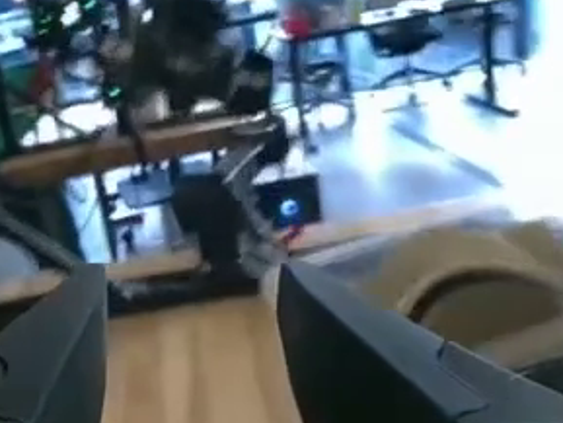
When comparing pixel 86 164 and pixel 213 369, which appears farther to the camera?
pixel 86 164

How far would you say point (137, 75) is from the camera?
606mm

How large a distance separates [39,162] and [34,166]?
0.072 ft

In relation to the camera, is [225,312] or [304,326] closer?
[304,326]

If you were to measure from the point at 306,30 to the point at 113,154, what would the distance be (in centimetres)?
364.6

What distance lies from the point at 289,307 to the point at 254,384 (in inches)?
21.84

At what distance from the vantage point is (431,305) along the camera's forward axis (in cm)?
40.5

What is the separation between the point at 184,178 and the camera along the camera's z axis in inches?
30.45

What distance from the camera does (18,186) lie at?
67.91 inches

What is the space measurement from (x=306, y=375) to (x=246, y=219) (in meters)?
0.720

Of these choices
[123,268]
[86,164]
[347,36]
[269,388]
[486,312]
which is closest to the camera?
[486,312]

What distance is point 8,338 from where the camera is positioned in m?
0.071

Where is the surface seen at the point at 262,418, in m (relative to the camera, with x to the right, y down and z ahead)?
(-0.020, 0.188, 0.590)

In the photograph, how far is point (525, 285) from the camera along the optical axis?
0.406 metres

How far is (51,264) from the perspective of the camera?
0.763 m

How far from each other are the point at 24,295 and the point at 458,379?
2.799 feet

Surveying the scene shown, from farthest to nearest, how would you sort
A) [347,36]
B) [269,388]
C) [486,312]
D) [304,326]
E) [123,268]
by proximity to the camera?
[347,36] > [123,268] > [269,388] > [486,312] > [304,326]

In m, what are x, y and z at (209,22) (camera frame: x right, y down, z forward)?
(-0.070, -0.182, 0.603)

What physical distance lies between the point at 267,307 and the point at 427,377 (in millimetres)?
713

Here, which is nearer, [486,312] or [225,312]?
[486,312]

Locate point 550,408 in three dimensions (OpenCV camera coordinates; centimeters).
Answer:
(2.6, 1.9, 6.9)

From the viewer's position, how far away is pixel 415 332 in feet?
0.281

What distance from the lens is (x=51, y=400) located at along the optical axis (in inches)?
2.38
